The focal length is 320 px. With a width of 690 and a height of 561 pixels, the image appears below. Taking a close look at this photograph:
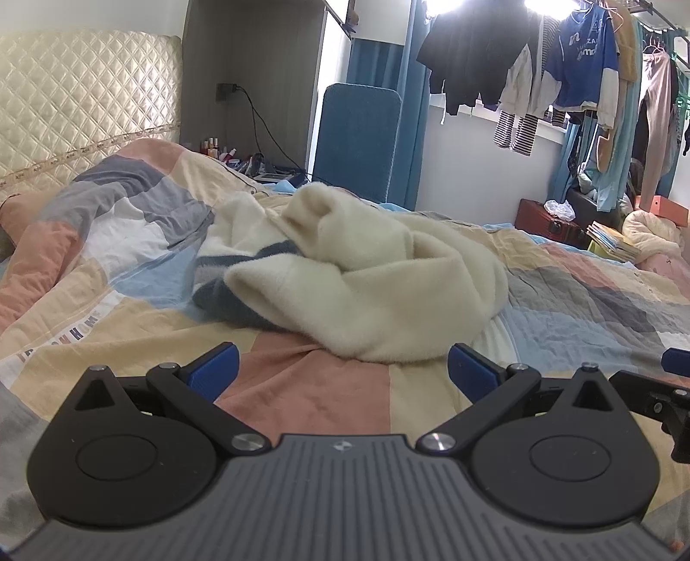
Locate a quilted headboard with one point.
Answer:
[64,129]

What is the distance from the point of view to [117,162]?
0.60 metres

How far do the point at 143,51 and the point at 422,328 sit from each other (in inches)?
44.32

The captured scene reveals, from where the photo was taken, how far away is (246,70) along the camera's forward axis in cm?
126.2

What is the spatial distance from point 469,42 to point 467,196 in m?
1.31

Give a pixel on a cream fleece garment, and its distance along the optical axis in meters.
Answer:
(366, 276), 0.424 meters

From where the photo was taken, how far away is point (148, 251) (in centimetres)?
48.8

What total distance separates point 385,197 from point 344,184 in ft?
0.65

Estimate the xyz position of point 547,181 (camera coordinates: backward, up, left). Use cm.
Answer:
(-208.6, 69.3, -155.1)

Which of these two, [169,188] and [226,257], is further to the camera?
[169,188]

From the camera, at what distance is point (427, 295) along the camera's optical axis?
0.40 metres

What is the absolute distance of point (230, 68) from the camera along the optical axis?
4.116ft

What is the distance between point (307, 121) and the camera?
4.489 feet

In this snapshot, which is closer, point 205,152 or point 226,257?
point 226,257

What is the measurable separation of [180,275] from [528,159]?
2400mm

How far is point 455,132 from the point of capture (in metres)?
2.05

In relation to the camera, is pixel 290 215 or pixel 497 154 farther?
pixel 497 154

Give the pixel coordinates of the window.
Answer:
(551, 6)

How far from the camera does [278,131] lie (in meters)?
1.40

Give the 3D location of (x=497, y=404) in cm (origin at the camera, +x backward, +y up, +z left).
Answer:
(-7.3, -3.5, -4.0)

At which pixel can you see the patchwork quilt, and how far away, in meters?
(302, 397), 0.307 meters
